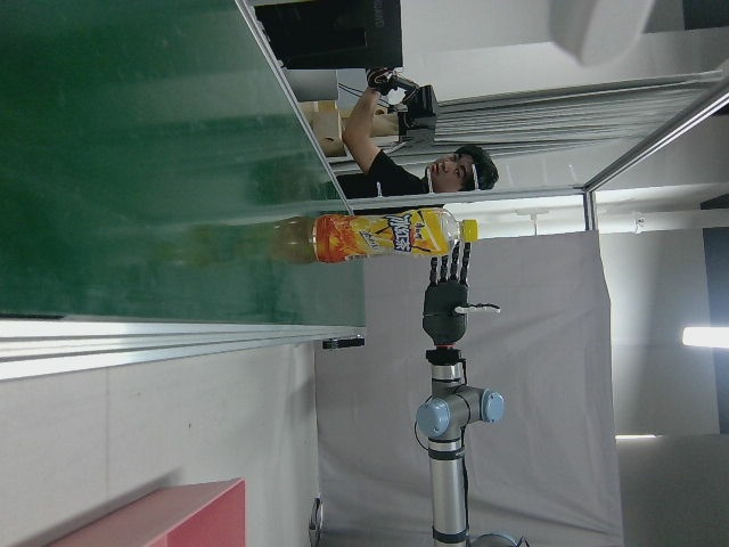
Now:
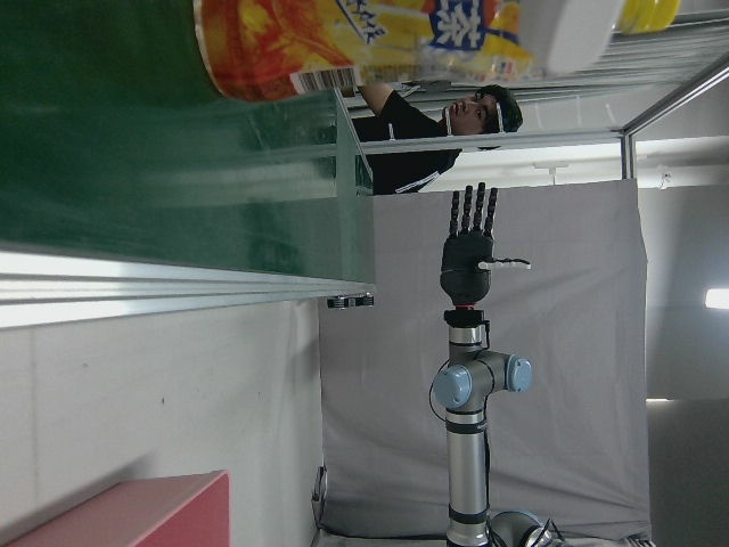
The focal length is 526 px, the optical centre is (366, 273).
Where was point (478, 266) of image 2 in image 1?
[455, 310]
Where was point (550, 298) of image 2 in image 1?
[525, 337]
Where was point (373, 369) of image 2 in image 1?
[364, 406]
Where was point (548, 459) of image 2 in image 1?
[527, 488]
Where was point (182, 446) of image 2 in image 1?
[203, 464]
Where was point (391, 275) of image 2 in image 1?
[380, 318]
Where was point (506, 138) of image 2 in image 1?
[482, 194]
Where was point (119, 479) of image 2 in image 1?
[158, 486]
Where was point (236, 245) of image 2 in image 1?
[265, 307]
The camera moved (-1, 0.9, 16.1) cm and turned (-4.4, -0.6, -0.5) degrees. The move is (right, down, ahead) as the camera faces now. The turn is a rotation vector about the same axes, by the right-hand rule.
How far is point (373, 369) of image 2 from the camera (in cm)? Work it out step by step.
Same point in image 1: (364, 406)
Lens distortion: small
Corrected for the turn = (364, 406) rotated by (4.4, 0.6, 0.5) degrees = (369, 364)
Parallax in y = 364 - 369 = -5 px, too small to triangulate
Depth by eye ≈ 155.4 cm
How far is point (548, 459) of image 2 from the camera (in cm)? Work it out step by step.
Same point in image 1: (527, 488)
Lens distortion: small
Corrected for the turn = (527, 488) rotated by (4.4, 0.6, 0.5) degrees = (527, 444)
Parallax in x = 527 - 548 = -21 px
Pixels from centre = 527 - 366 = 161 px
Depth = (focal length · move right - pixels from centre · move ahead) / parallax = (526 · (-1) - 161 · 16.1) / (-21) = (-526 - 2592.1) / (-21) = -3118.1 / (-21) = 148.5 cm
